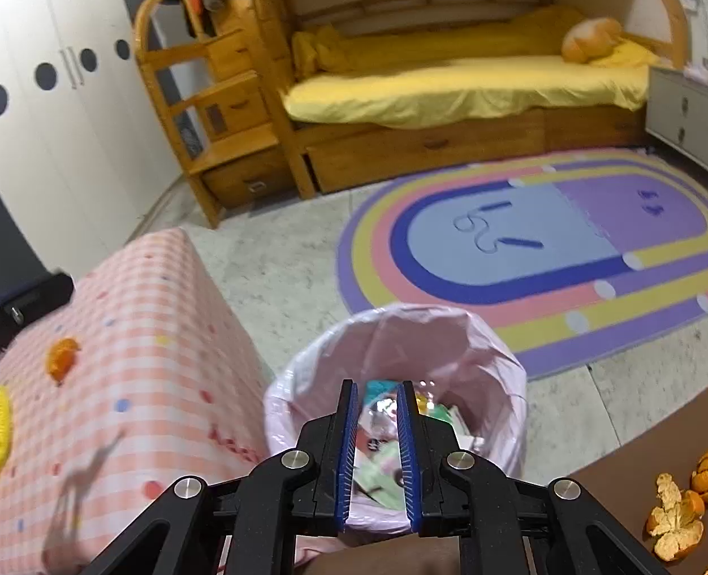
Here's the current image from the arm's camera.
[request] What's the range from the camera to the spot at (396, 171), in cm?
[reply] about 128.1 cm
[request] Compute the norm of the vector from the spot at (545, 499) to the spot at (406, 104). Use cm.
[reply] about 124.3 cm
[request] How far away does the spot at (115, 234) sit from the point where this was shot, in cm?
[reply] about 151.0 cm
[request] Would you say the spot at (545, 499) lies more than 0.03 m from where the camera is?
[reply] yes
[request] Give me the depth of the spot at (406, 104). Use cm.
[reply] about 108.7 cm
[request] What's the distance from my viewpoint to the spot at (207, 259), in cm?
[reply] about 126.0 cm
